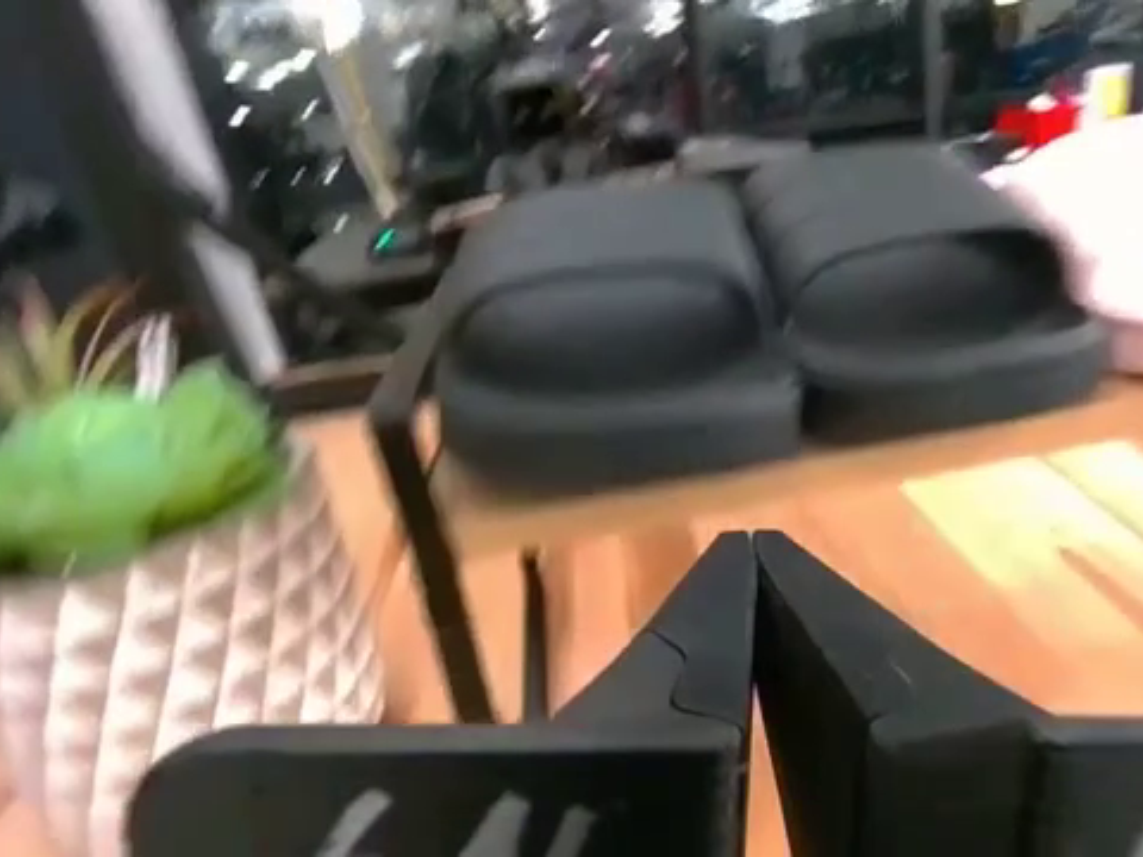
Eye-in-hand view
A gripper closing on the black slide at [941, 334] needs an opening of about 3.3 in.
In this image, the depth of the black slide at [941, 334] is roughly 8.6 in.
